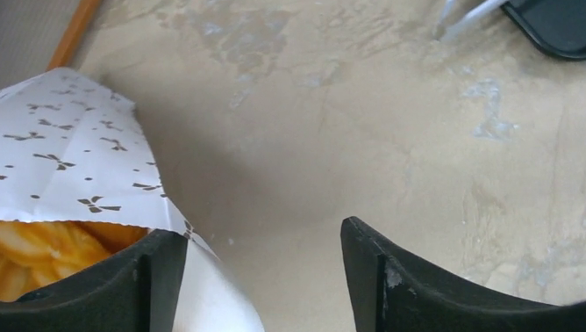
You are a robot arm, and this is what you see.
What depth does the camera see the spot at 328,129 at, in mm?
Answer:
approximately 383 mm
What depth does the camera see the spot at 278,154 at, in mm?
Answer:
approximately 391 mm
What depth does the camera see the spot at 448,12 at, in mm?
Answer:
approximately 370 mm
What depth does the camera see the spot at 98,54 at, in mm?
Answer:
approximately 459 mm
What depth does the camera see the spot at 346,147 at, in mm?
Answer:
approximately 376 mm
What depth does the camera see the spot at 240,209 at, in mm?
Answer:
approximately 394 mm
